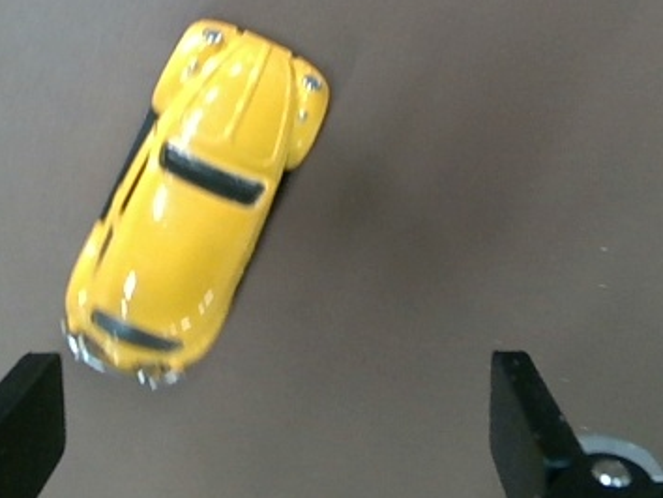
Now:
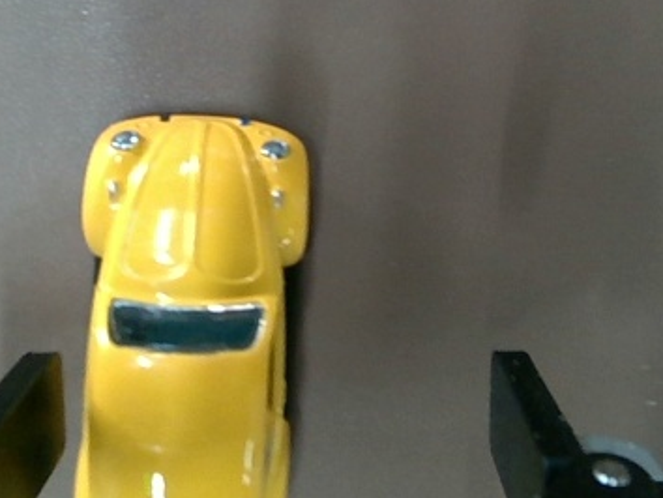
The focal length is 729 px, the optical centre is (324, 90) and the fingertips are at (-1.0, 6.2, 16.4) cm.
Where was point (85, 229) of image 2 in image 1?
[156, 91]
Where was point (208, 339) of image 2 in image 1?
[222, 192]
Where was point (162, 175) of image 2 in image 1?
[229, 70]
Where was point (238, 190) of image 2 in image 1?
[278, 100]
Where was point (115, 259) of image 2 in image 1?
[175, 116]
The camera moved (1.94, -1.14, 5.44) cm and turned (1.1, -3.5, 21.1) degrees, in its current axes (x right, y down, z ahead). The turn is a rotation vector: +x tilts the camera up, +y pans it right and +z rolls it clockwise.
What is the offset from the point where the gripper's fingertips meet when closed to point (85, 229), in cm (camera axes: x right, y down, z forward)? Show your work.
In image 1: (156, 91)
Lens distortion: small
Corrected for the turn = (156, 91) rotated by (-1.1, 3.5, -21.1) degrees = (215, 156)
Shift in x = 215 - 85 = 130 px
Pixels from centre = 215 - 324 = -109 px
Depth = (focal length · move right - pixels from centre · move ahead) / shift = (729 · 1.94 - (-109) · 5.44) / 130 = (1414.26 - (-592.96)) / 130 = 2007.22 / 130 = 15.4 cm
Right of the camera = (x - centre x) · depth / focal length = (85 - 324) · 15.4 / 729 = -5.0 cm
Down from the camera = (y - centre y) · depth / focal length = (229 - 90) · 15.4 / 729 = 2.9 cm
Offset = (right, down, depth) - fingertips = (-5.0, 2.9, 15.4) - (-1.0, 6.2, 16.4) = (-4.0, -3.3, -1.0) cm
Between the fingers? no
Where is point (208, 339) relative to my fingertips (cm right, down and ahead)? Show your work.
In image 1: (222, 192)
Lens distortion: small
Corrected for the turn = (222, 192) rotated by (-1.1, 3.5, -21.1) degrees = (312, 227)
Shift in y = 227 - 339 = -112 px
Pixels from centre = 227 - 90 = 137 px
Depth = (focal length · move down - pixels from centre · move ahead) / shift = (729 · (-1.14) - 137 · 5.44) / (-112) = (-831.06 - 745.28) / (-112) = -1576.34 / (-112) = 14.1 cm
Right of the camera = (x - centre x) · depth / focal length = (208 - 324) · 14.1 / 729 = -2.2 cm
Down from the camera = (y - centre y) · depth / focal length = (339 - 90) · 14.1 / 729 = 4.8 cm
Offset = (right, down, depth) - fingertips = (-2.2, 4.8, 14.1) - (-1.0, 6.2, 16.4) = (-1.2, -1.4, -2.3) cm
Between the fingers? maybe
